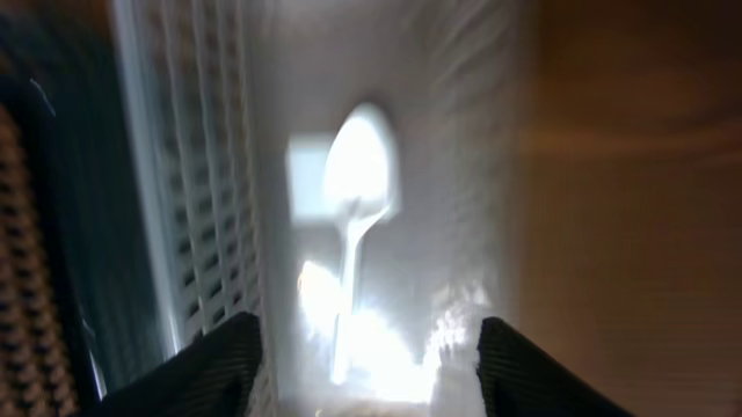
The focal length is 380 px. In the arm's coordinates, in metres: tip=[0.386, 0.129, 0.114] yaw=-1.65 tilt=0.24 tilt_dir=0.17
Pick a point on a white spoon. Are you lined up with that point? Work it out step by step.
White spoon: pixel (362, 189)
Spot straight below the gripper: (381, 224)
Offset right in the picture ~ -0.012 m
Offset up in the picture ~ 0.021 m
Picture right, in the arm's axes = (cos(yaw), sin(yaw)) = (cos(-1.65), sin(-1.65)) = (-0.079, -0.997)
Picture up, in the arm's axes = (-sin(yaw), cos(yaw)) = (0.997, -0.079)
Move = offset right * picture right + offset up * picture up = -0.012 * (-0.079, -0.997) + 0.021 * (0.997, -0.079) = (0.022, 0.010) m
New position = tip + move = (0.386, 0.129) + (0.022, 0.010) = (0.408, 0.139) m
Length of the move = sqrt(0.022**2 + 0.010**2) = 0.024 m
Lined up (within 0.02 m)? 0.024 >= 0.02, so no
